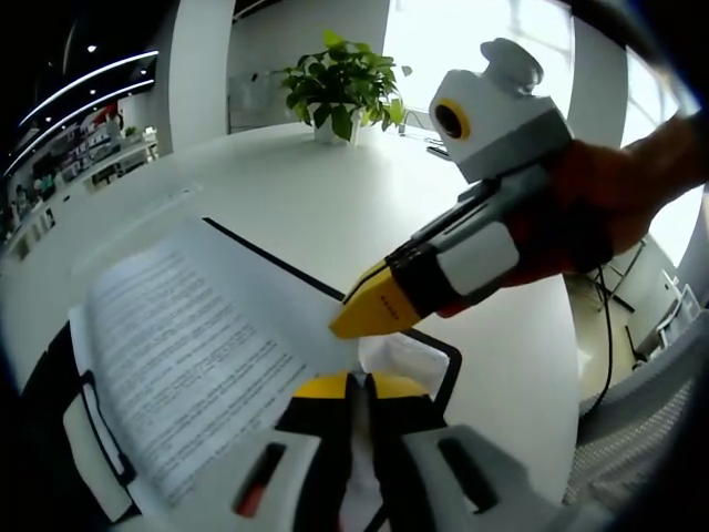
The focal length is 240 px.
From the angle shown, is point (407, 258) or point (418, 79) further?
point (418, 79)

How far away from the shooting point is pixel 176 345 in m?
0.114

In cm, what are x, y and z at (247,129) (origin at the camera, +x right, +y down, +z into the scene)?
(-150.4, -188.1, 255.3)

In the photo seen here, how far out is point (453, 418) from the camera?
10.9 centimetres

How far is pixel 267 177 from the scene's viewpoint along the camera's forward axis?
1.197 feet

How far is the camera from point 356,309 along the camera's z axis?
106mm

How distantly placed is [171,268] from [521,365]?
311mm

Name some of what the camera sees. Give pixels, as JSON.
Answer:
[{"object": "potted plant", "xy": [342, 83]}]

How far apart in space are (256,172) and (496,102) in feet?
1.377

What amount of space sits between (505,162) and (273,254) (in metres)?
0.197

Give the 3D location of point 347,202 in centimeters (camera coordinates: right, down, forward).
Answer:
(-1.3, -8.6, 30.6)

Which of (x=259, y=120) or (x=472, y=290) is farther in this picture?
(x=259, y=120)

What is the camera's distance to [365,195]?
331 mm

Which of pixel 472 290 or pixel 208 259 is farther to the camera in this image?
pixel 208 259

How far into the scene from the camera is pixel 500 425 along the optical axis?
0.335ft

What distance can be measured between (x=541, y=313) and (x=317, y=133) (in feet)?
2.238

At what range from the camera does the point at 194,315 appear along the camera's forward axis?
136 millimetres

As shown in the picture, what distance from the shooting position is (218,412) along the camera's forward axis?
90mm
